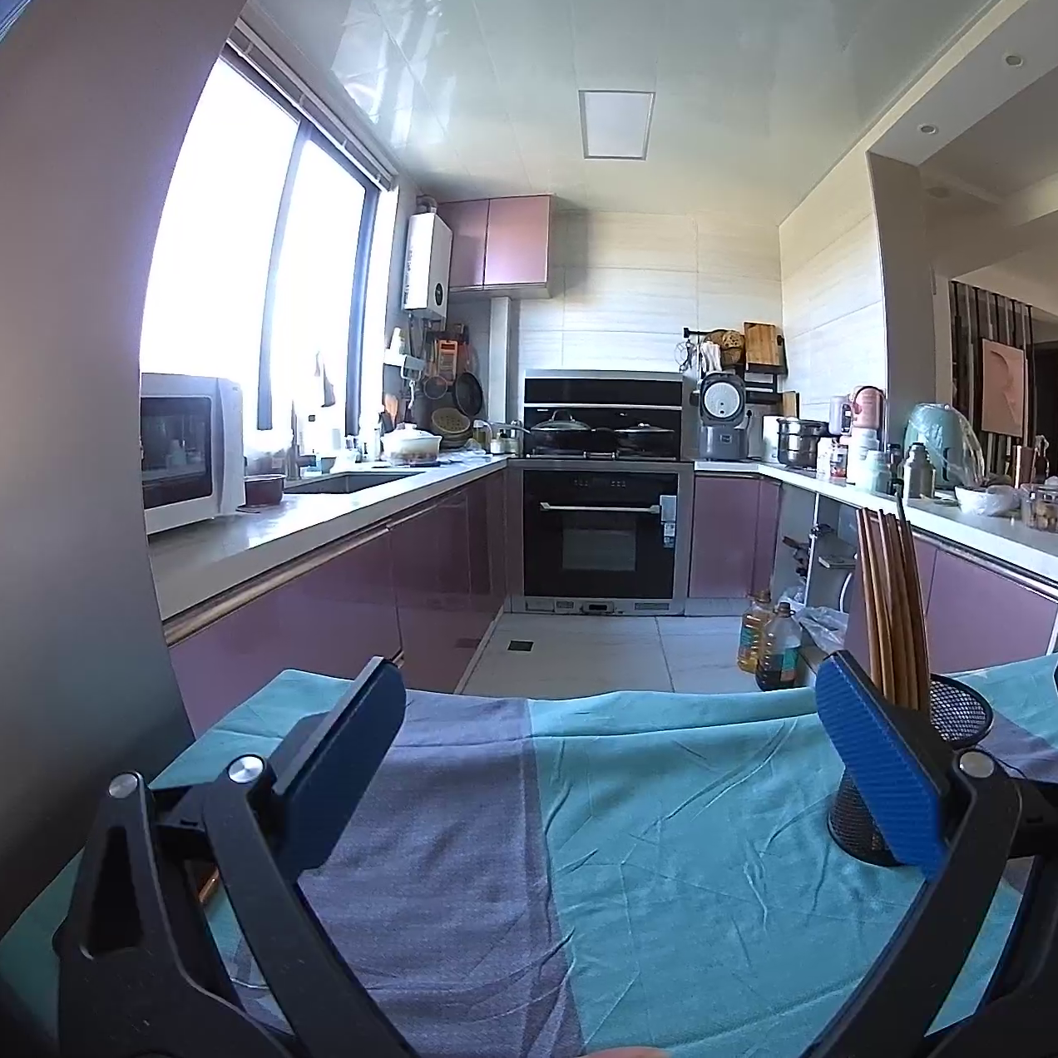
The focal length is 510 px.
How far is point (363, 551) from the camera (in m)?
0.901
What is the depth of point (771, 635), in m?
1.786
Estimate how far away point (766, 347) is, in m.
2.731
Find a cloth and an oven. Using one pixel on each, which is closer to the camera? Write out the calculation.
Cloth: pixel (560, 879), depth ≈ 22.0 cm
Oven: pixel (601, 537), depth ≈ 246.0 cm
Compare the depths: 22.0 < 246.0
Answer: cloth
